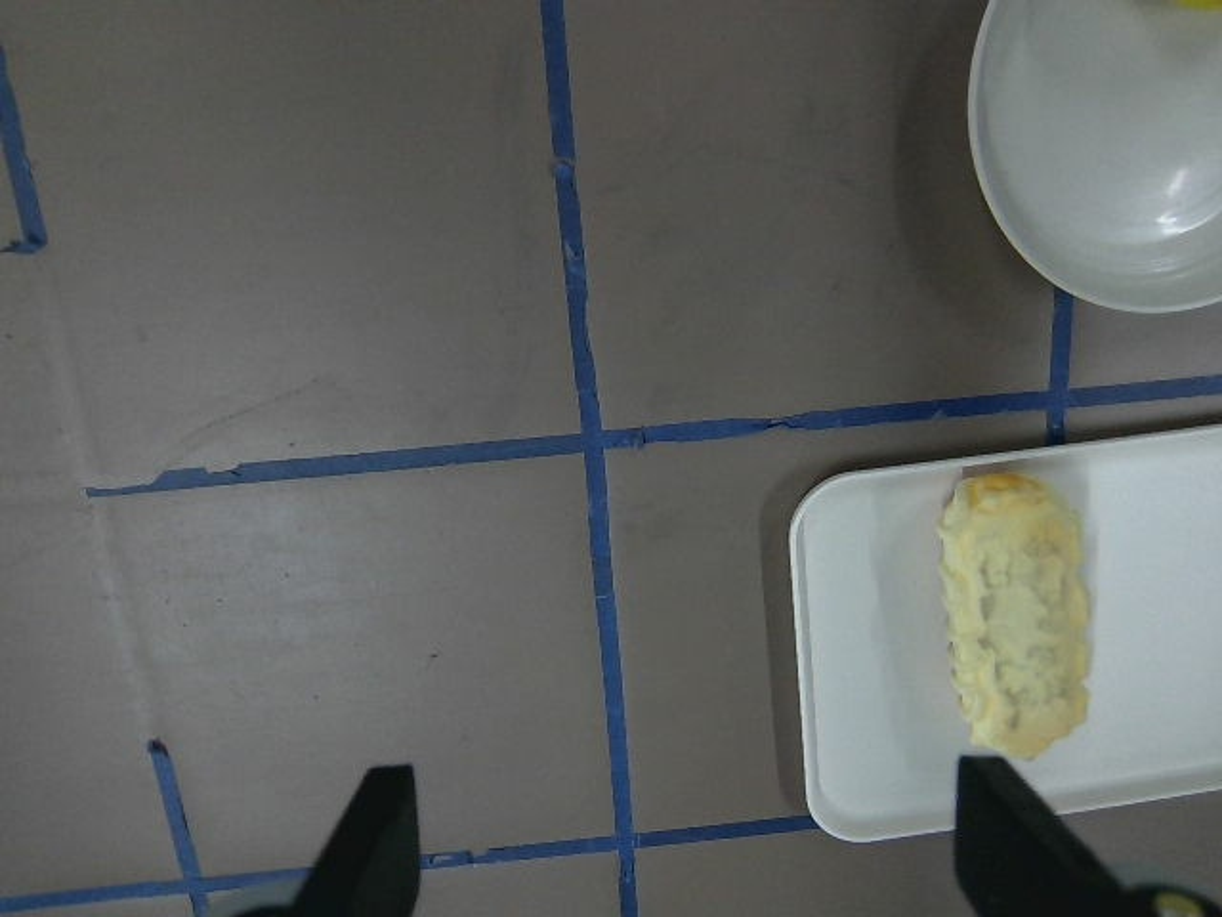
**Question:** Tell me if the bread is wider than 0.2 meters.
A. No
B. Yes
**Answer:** A. No

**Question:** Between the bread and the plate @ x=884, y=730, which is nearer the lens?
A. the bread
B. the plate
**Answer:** A. the bread

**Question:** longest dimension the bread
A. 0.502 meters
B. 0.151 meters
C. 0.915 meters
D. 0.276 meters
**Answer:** B. 0.151 meters

